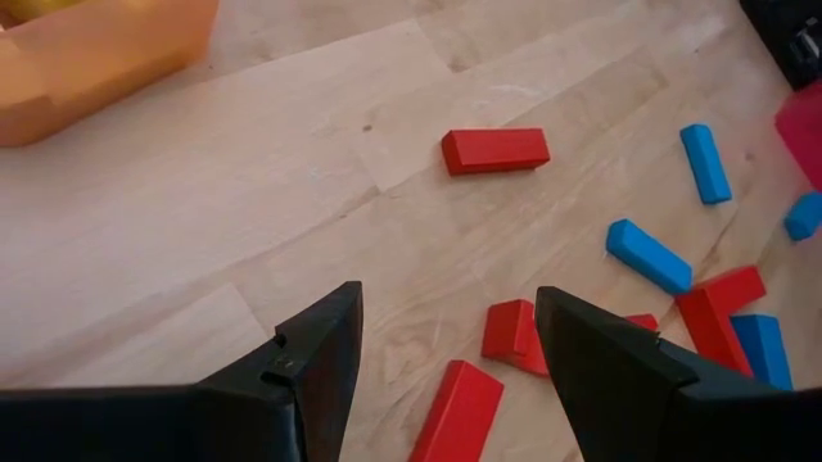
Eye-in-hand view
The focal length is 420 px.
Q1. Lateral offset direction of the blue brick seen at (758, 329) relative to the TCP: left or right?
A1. right

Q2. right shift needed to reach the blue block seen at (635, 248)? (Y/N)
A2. Y

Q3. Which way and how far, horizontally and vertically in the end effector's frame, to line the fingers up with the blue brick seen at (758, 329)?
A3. 25.7 centimetres right / 12.3 centimetres down

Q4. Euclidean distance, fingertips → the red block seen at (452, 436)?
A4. 12.4 centimetres

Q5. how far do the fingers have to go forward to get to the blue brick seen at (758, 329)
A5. 18.0 centimetres

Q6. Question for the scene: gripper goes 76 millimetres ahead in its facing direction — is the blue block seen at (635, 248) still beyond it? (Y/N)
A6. Y

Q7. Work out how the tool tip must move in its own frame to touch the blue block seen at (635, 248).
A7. 15.1 centimetres right / 5.7 centimetres down / 18.5 centimetres forward

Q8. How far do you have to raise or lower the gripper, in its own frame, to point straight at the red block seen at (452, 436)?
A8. 10.8 centimetres down

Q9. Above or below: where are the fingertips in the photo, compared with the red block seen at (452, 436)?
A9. above

